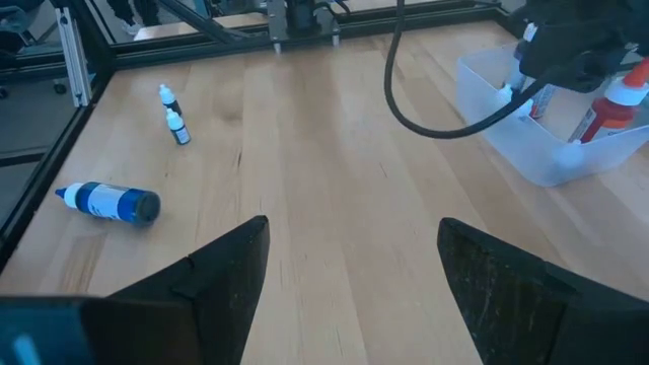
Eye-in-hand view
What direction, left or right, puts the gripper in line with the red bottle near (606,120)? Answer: Right
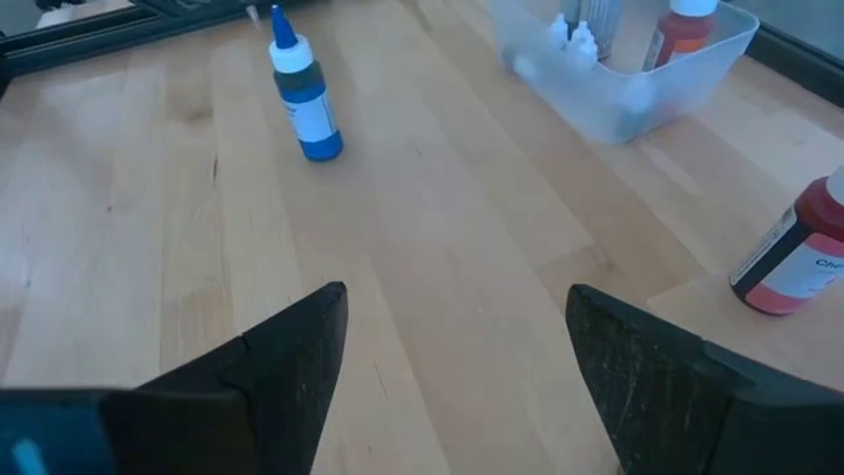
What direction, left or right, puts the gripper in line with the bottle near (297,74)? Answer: Left
